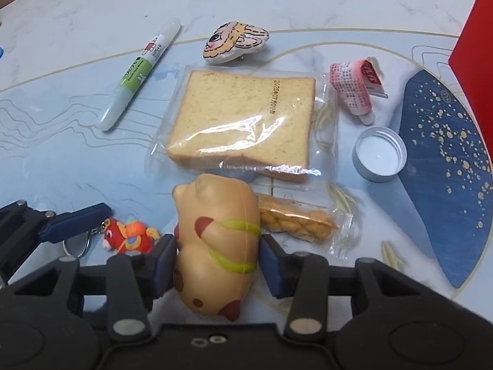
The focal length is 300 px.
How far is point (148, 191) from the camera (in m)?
0.231
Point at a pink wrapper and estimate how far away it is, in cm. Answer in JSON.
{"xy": [354, 85], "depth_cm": 19.0}
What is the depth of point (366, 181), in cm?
20.0
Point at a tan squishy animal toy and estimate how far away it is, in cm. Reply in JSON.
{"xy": [217, 242], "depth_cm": 12.5}
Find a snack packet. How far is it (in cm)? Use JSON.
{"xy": [298, 222], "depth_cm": 18.3}
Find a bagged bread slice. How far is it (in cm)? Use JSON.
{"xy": [241, 121], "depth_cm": 21.1}
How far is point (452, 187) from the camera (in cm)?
18.2
